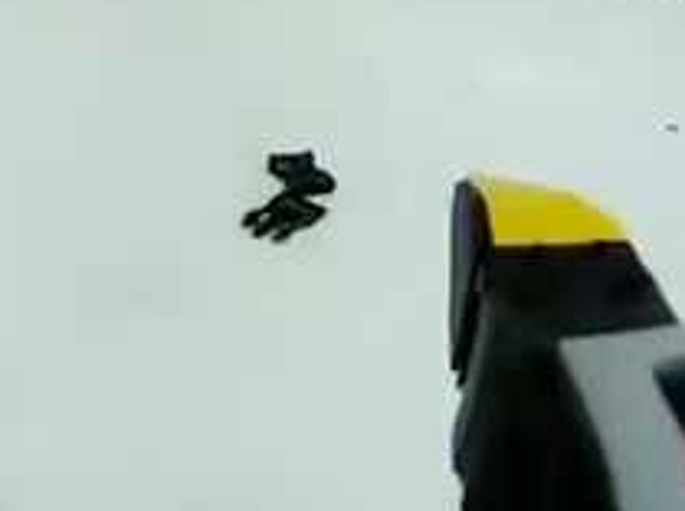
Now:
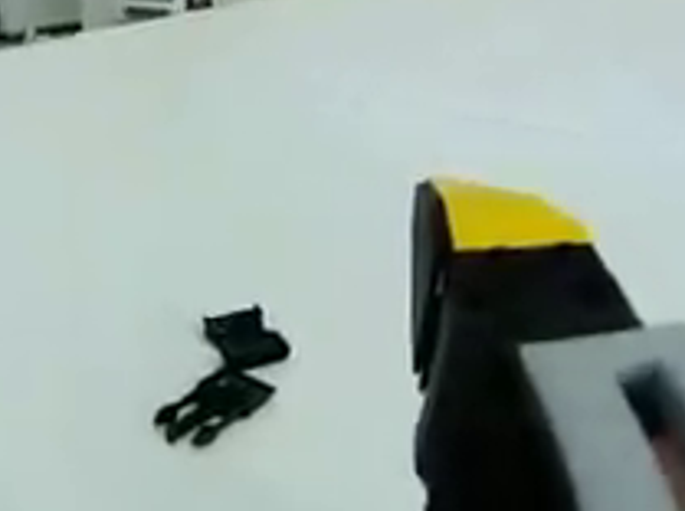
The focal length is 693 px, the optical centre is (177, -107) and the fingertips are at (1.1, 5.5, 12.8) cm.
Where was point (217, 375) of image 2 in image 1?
[283, 196]
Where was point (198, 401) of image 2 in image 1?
[271, 212]
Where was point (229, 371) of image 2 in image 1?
[290, 195]
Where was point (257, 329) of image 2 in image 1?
[310, 167]
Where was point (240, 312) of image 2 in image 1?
[296, 154]
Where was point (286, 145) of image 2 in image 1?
[307, 49]
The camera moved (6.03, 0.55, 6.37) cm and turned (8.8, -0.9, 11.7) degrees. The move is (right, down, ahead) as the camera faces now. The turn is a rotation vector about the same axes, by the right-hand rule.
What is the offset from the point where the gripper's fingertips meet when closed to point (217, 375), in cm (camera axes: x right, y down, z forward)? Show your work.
Match in image 1: (283, 196)
Lens distortion: too large to triangulate
Depth ≈ 16.3 cm
Right of the camera ≈ 1.2 cm
Down from the camera ≈ 13.8 cm
From the fingertips = (right, down, depth) - fingertips = (1.2, 13.8, 16.3) - (1.1, 5.5, 12.8) = (0.1, 8.3, 3.5) cm
Is that point where the fingertips would close? no
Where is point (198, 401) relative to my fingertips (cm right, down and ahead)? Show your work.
Match in image 1: (271, 212)
Lens distortion: too large to triangulate
Depth ≈ 15.3 cm
Right of the camera ≈ 0.6 cm
Down from the camera ≈ 14.0 cm
From the fingertips = (right, down, depth) - fingertips = (0.6, 14.0, 15.3) - (1.1, 5.5, 12.8) = (-0.5, 8.5, 2.5) cm
Is that point where the fingertips would close? no
